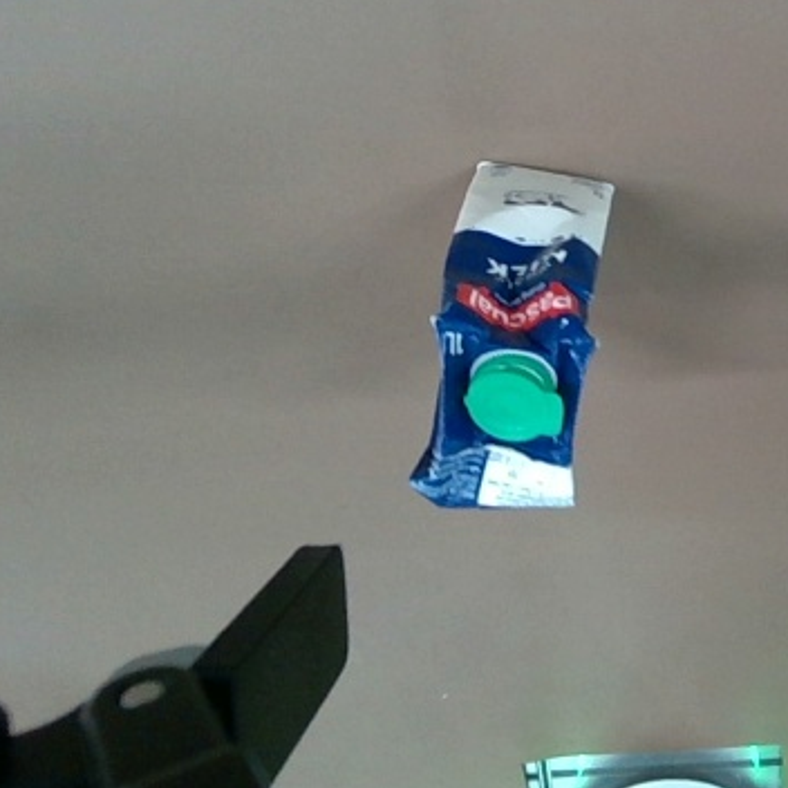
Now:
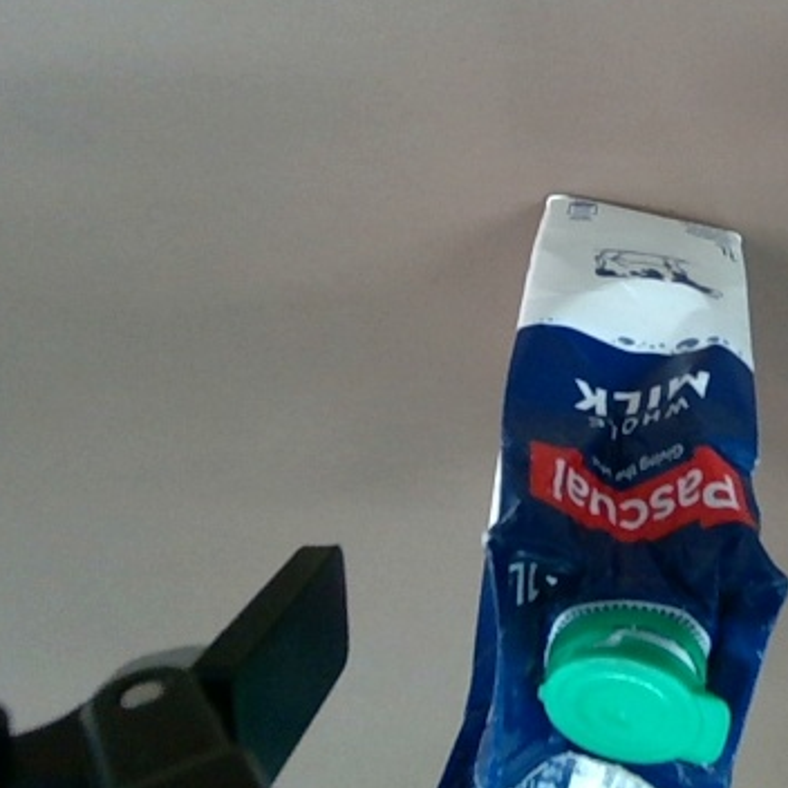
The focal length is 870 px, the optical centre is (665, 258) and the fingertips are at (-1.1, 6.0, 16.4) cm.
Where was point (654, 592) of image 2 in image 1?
[526, 348]
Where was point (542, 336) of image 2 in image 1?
[469, 236]
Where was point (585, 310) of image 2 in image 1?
[496, 222]
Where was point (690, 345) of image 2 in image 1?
[559, 239]
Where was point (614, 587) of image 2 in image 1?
[504, 346]
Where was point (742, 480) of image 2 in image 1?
[578, 299]
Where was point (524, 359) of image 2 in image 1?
[458, 247]
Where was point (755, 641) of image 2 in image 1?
[578, 370]
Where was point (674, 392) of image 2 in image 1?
[545, 261]
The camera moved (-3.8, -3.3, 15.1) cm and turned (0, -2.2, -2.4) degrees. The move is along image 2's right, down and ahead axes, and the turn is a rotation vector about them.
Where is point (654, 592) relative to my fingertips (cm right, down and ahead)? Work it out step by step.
Same point in image 1: (526, 348)
Lens distortion: small
With the camera's turn undone = (526, 348) rotated by (0, 2.2, 2.4) degrees = (556, 342)
Disparity in y = 342 - 592 = -250 px
Pixels from centre = 342 - 258 = 84 px
Depth = (focal length · move down - pixels from centre · move ahead) / disparity = (870 · (-3.3) - 84 · 15.1) / (-250) = (-2871 - 1268.4) / (-250) = -4139.4 / (-250) = 16.6 cm
Right of the camera = (x - centre x) · depth / focal length = (654 - 665) · 16.6 / 870 = -0.2 cm
Down from the camera = (y - centre y) · depth / focal length = (592 - 258) · 16.6 / 870 = 6.4 cm
From the fingertips = (right, down, depth) - fingertips = (-0.2, 6.4, 16.6) - (-1.1, 6.0, 16.4) = (0.9, 0.4, 0.2) cm
If I closed now, would that point be between the fingertips? yes
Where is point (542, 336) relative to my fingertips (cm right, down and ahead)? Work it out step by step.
Same point in image 1: (469, 236)
Lens distortion: small
With the camera's turn undone = (469, 236) rotated by (0, 2.2, 2.4) degrees = (505, 229)
Disparity in y = 229 - 336 = -107 px
Pixels from centre = 229 - 258 = -29 px
Depth = (focal length · move down - pixels from centre · move ahead) / disparity = (870 · (-3.3) - (-29) · 15.1) / (-107) = (-2871 - (-437.9)) / (-107) = -2433.1 / (-107) = 22.7 cm
Right of the camera = (x - centre x) · depth / focal length = (542 - 665) · 22.7 / 870 = -3.2 cm
Down from the camera = (y - centre y) · depth / focal length = (336 - 258) · 22.7 / 870 = 2.0 cm
From the fingertips = (right, down, depth) - fingertips = (-3.2, 2.0, 22.7) - (-1.1, 6.0, 16.4) = (-2.1, -4.0, 6.3) cm
If I closed now, would that point be between the fingertips? no
